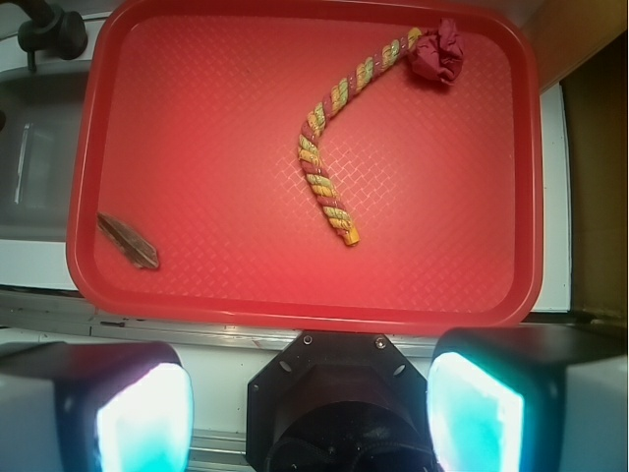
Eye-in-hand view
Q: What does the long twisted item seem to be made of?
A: It seems to be made of twisted strands of rope or cord.
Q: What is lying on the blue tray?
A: The tray is red, not blue; a twisted rope, a crumpled item and a thin brown piece lie on it.
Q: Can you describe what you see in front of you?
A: A red tray with rounded corners holds a bent, multicoloured twisted rope, a crumpled dark pink item near its upper end, and a thin brown piece near the left edge. To the left of the tray is part of a grey sink with a dark tap. Your gripper's two fingers, with glowing pale blue surfaces, are at the bottom of the view.
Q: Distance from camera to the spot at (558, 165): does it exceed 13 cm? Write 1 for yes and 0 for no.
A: 1
